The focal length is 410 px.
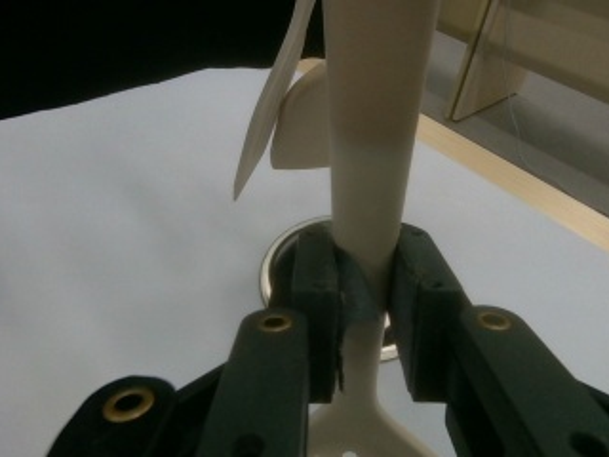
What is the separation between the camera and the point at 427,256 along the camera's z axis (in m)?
0.089

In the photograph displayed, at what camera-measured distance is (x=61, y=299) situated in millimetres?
306

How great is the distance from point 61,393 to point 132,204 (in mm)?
172

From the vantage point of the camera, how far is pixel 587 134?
1.693 metres

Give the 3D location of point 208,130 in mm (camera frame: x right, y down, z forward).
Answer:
(-108, -111, 473)

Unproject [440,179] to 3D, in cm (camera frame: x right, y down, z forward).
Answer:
(14.6, -5.2, 43.6)

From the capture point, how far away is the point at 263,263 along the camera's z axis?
0.341m

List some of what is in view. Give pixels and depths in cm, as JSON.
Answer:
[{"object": "hanging spatula blade", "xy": [263, 124], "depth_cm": 24.9}, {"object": "spoon handle", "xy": [368, 143], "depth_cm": 7.7}]

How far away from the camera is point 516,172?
47.8cm

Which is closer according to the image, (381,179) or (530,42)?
(381,179)

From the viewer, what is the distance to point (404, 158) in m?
0.079

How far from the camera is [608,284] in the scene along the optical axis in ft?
1.151

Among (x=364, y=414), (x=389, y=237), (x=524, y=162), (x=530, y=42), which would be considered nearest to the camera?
(x=389, y=237)

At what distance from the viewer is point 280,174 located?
427 mm

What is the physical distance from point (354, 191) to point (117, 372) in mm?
250

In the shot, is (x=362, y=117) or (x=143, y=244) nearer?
(x=362, y=117)

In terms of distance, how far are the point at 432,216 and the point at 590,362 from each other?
175mm

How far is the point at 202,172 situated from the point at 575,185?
4.883 ft
